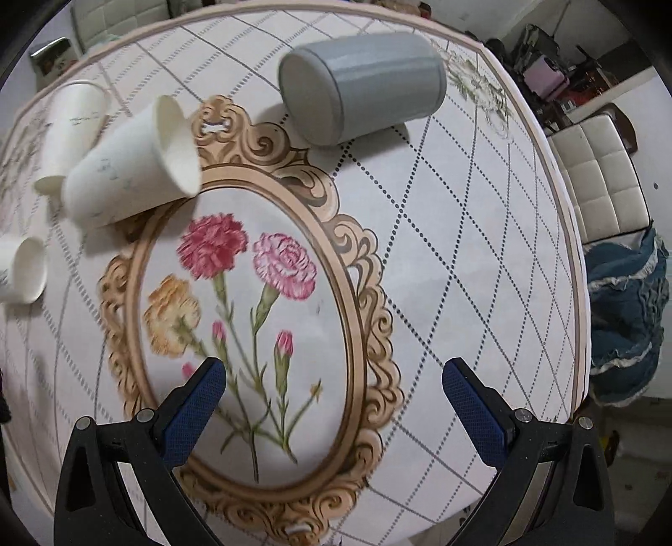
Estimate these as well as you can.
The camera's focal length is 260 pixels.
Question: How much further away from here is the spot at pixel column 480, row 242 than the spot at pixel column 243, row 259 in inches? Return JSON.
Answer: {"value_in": 1.7}

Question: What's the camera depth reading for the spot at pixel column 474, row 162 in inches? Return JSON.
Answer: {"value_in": 8.5}

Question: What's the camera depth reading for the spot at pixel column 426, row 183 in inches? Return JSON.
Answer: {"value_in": 7.8}

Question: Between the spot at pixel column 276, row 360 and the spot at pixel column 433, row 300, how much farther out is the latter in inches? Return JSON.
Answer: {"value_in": 1.1}

